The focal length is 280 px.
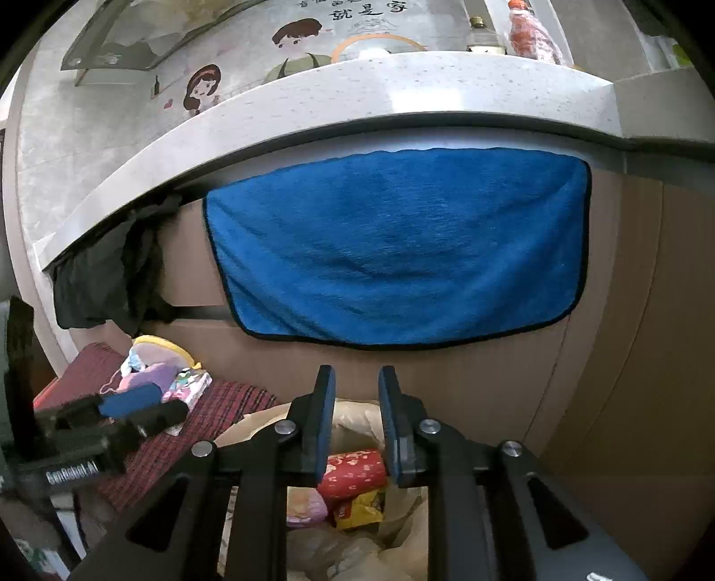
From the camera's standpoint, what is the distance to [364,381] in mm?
304

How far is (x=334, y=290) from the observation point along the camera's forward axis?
0.803ft

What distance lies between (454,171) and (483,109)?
0.184 ft

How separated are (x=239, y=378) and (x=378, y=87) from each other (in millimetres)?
379

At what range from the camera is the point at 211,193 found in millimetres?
233

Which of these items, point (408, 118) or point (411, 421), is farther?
point (408, 118)

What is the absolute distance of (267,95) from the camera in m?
0.166

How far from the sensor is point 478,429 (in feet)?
1.014

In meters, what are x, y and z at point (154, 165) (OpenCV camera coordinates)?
(-0.220, -0.149, 0.211)

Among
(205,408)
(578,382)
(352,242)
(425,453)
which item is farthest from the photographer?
(205,408)

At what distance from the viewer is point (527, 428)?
295 millimetres

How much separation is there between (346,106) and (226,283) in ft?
0.683

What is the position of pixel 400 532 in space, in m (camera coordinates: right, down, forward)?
(0.038, 0.198, 0.172)

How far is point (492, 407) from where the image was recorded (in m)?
0.288

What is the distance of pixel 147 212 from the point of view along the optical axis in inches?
9.10

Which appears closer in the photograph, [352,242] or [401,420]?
[401,420]

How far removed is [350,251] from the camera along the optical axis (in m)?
0.225

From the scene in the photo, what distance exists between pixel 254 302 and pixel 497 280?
23.3cm

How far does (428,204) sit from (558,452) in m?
0.376

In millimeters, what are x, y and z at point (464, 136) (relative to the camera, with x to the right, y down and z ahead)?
(86, -132, 177)

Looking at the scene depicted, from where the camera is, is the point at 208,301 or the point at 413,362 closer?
the point at 413,362

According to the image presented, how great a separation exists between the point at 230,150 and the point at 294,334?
193mm

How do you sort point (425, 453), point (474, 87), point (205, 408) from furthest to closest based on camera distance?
point (205, 408) > point (474, 87) > point (425, 453)
